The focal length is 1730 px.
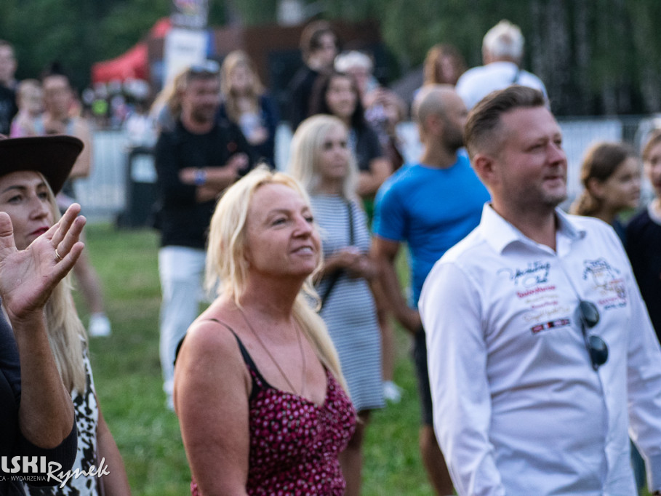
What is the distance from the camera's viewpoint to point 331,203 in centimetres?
975

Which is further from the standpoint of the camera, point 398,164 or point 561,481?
point 398,164

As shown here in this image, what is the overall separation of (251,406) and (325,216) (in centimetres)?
429

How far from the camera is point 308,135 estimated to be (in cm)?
972

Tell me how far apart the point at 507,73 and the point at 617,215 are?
4702 mm

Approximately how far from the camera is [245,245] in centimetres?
623

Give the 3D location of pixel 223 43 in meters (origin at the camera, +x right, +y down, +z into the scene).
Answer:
(-3.06, -5.87, 49.46)

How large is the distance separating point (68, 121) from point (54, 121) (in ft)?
0.66

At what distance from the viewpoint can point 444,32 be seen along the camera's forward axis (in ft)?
148

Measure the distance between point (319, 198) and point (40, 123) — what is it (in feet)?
27.2

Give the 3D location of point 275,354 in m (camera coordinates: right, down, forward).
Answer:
(-0.18, 0.36, 5.85)

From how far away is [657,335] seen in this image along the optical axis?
28.4ft

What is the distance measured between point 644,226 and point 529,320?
356 cm

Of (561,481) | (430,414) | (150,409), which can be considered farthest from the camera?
(150,409)

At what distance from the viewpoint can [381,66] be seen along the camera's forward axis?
36.5 metres

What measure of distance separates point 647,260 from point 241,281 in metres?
3.22

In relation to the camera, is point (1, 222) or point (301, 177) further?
point (301, 177)

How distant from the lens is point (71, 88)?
1582cm

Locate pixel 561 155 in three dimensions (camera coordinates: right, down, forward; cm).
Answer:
(79, -32, 588)

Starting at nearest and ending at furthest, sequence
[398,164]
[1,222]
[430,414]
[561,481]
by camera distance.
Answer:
1. [1,222]
2. [561,481]
3. [430,414]
4. [398,164]

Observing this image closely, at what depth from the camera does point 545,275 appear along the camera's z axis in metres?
5.65

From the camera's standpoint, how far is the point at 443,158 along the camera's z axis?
30.6ft

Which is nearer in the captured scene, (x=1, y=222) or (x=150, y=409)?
(x=1, y=222)
